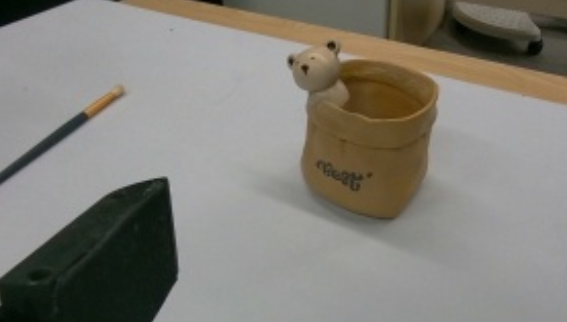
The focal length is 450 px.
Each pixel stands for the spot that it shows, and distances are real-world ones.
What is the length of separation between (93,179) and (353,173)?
19.5 centimetres

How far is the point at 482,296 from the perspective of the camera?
227 millimetres

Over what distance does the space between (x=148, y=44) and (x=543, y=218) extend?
442mm

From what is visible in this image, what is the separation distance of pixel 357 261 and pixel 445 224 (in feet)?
0.207

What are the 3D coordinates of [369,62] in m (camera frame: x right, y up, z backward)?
(0.056, 0.064, -0.285)

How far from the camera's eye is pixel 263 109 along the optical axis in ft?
1.297

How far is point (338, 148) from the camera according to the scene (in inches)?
10.06

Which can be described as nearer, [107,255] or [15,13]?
[107,255]

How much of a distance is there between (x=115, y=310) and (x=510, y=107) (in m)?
0.374

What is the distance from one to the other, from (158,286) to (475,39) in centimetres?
199.1

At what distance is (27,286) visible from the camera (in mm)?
60

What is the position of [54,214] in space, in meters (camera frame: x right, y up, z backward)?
(-0.151, -0.036, -0.313)

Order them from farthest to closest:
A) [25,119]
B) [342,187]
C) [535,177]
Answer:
[25,119], [535,177], [342,187]

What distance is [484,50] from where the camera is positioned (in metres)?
1.727

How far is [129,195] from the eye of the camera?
0.085 m

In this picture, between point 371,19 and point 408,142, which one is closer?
point 408,142

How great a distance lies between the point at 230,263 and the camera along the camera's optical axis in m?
0.264

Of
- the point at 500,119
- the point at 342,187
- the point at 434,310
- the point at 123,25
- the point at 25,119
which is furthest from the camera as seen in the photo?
the point at 123,25

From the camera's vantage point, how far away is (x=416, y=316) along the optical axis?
0.223 m

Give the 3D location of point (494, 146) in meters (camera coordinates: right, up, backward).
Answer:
(0.162, 0.011, -0.326)

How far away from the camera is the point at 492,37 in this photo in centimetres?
180.7

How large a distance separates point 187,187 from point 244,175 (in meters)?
0.041

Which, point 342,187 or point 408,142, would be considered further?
point 342,187
